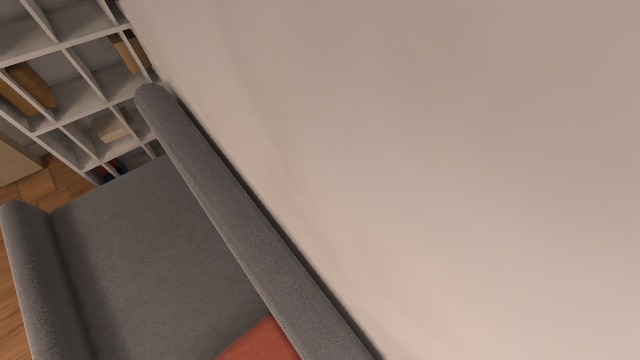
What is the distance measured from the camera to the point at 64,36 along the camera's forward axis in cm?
124.7

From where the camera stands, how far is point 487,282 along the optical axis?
249mm

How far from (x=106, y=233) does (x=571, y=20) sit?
6.103ft

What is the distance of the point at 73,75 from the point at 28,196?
1.147 m

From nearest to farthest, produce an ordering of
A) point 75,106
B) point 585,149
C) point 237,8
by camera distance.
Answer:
point 585,149 → point 237,8 → point 75,106

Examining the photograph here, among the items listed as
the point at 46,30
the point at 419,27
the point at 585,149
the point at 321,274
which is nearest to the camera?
the point at 585,149

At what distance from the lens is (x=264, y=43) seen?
34.2 cm

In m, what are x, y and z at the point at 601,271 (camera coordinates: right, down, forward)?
(0.170, 0.055, 0.161)

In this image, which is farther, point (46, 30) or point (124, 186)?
point (124, 186)

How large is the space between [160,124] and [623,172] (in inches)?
56.94

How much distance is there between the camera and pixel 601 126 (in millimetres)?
125

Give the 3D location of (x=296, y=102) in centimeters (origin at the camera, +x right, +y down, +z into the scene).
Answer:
(-3.2, -10.5, 36.0)

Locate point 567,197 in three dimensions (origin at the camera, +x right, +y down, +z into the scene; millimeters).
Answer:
(143, 10, 153)

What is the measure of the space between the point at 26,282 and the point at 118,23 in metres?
1.264

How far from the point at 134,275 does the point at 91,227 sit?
403 millimetres

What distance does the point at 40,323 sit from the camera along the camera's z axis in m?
1.083

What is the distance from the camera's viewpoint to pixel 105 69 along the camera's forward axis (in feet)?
5.454

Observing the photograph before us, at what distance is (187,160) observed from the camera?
3.734 ft

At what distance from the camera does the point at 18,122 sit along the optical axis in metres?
1.322

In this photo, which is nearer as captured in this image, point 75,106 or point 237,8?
point 237,8

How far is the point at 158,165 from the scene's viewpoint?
1.676m

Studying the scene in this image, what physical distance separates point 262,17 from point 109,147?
1.988 meters

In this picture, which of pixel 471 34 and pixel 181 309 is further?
pixel 181 309
